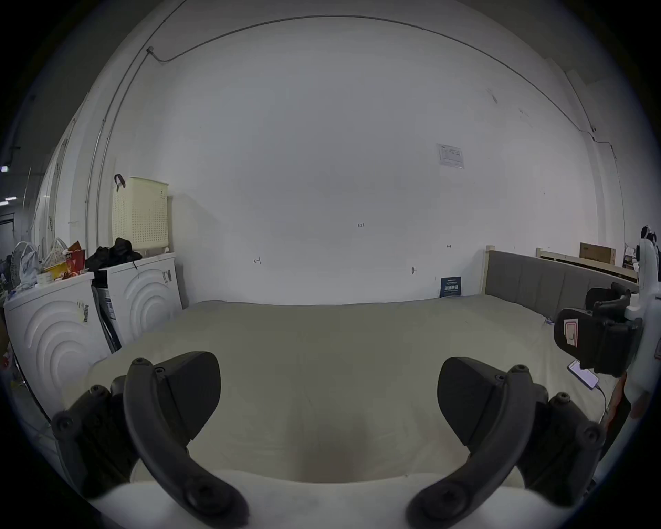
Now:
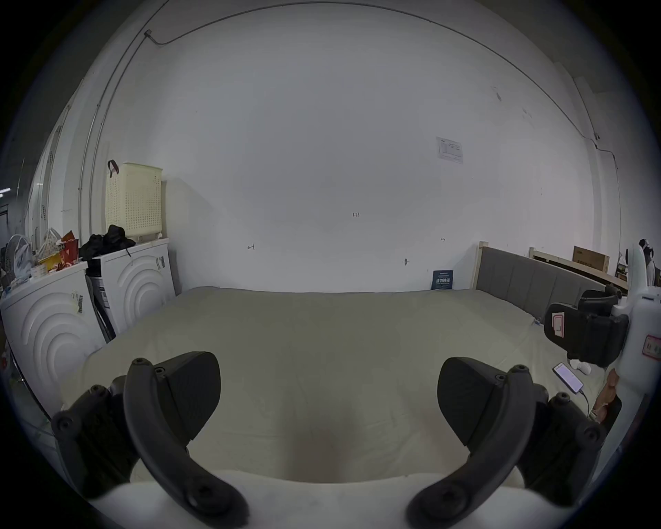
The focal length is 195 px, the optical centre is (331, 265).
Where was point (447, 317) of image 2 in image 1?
[457, 323]
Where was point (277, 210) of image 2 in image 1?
[283, 223]
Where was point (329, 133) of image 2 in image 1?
[331, 145]
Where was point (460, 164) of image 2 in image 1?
[461, 169]
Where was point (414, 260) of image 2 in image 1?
[420, 268]
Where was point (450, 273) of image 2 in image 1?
[458, 279]
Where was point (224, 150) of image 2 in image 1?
[229, 165]
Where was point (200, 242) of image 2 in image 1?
[206, 257]
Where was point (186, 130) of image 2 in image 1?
[190, 146]
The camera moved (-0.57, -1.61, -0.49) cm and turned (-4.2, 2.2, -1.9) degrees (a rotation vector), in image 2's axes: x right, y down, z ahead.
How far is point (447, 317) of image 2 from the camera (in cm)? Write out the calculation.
Same point in image 1: (457, 323)
Lens distortion: too large to triangulate
Depth by eye ≈ 80.3 cm
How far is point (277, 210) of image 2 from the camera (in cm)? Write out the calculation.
Same point in image 1: (283, 223)
Lens distortion: small
Corrected for the turn = (283, 223) rotated by (4.2, -2.2, 1.9) degrees = (276, 206)
Parallax in y = 206 − 210 = -4 px, too small to triangulate
Depth by eye ≈ 109.4 cm
